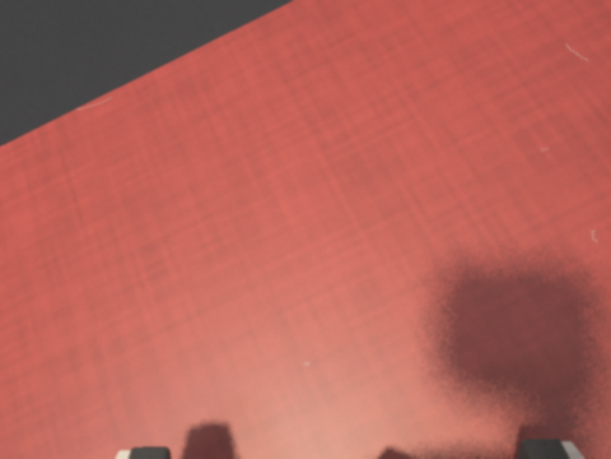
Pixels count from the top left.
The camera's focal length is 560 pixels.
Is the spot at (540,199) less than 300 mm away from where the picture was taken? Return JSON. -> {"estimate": true}
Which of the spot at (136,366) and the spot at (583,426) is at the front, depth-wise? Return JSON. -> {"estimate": "spot at (583,426)"}
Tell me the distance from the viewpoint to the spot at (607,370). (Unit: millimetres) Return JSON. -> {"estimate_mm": 132}
